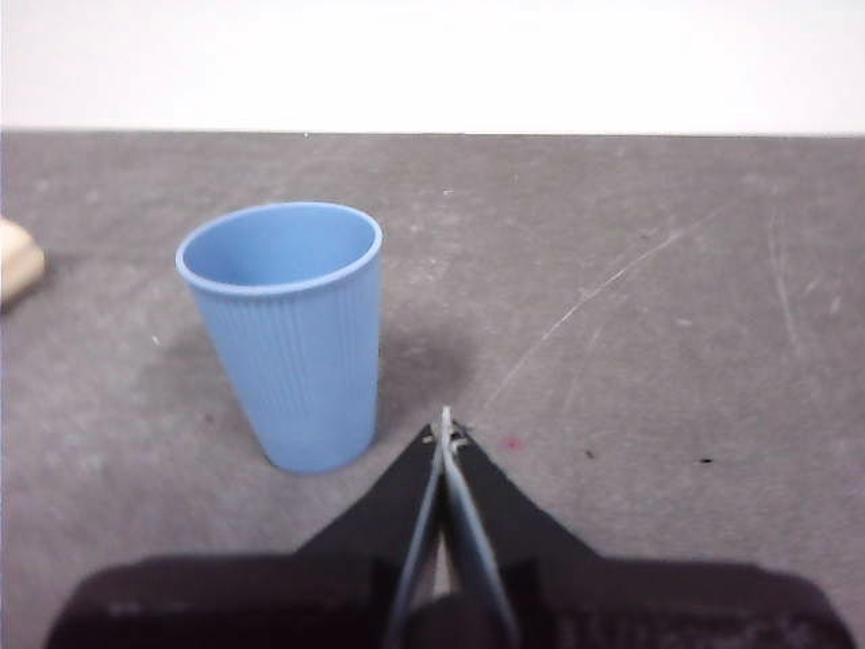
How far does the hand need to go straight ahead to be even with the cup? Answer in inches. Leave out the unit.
3.9

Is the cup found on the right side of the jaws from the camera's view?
no

